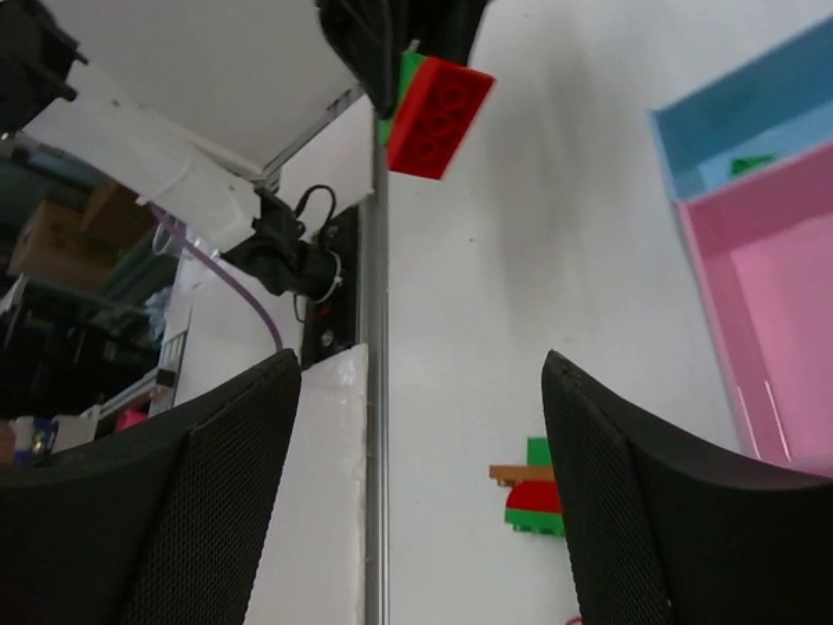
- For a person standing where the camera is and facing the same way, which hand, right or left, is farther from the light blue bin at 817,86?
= left
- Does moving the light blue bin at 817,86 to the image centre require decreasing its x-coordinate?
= yes
